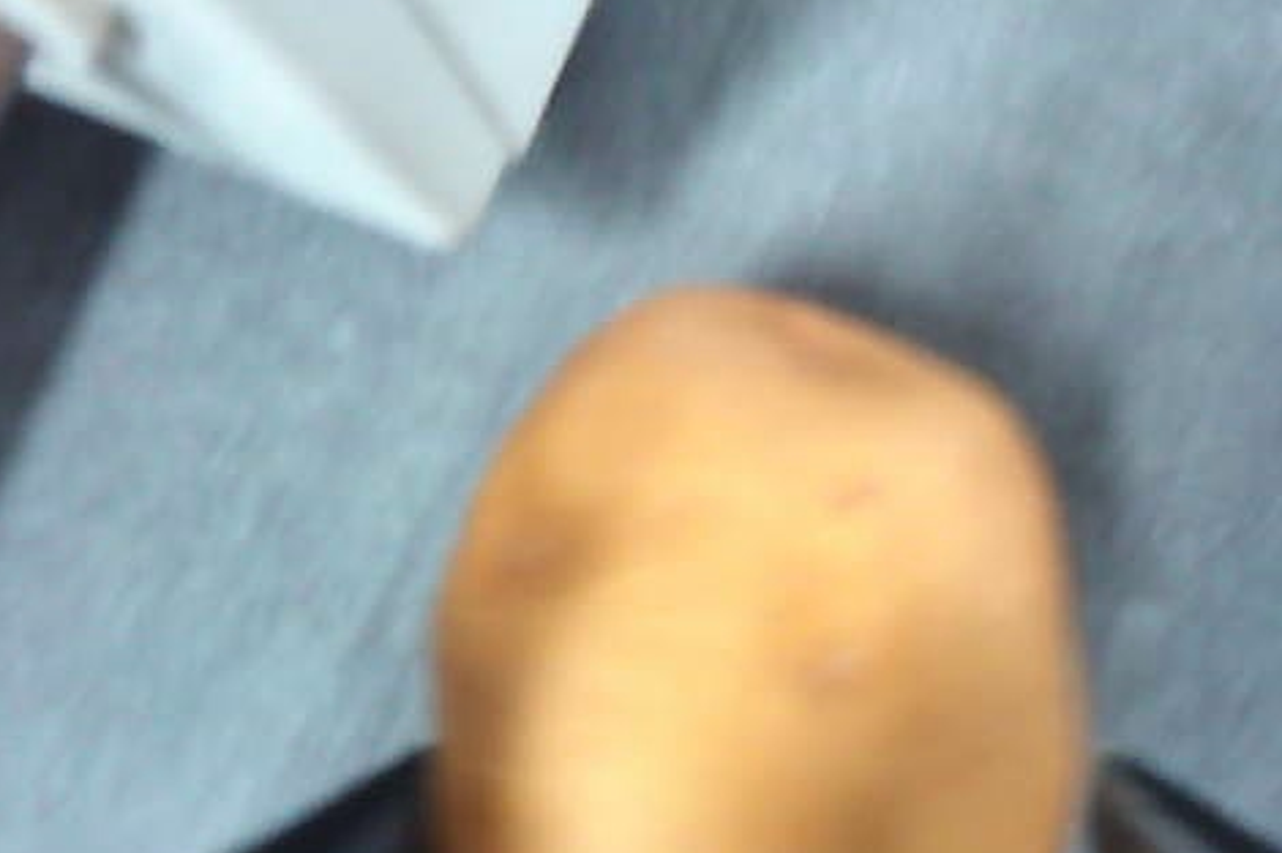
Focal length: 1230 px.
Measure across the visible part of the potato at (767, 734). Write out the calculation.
Physical span ≈ 5.6 cm
Opposite edges: (441, 756), (1083, 713)
Span in pixels = sqrt((1083 - 441)^2 + (756 - 713)^2) = 643 px
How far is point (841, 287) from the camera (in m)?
0.158
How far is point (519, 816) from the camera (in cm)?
9.7
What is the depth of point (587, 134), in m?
0.160
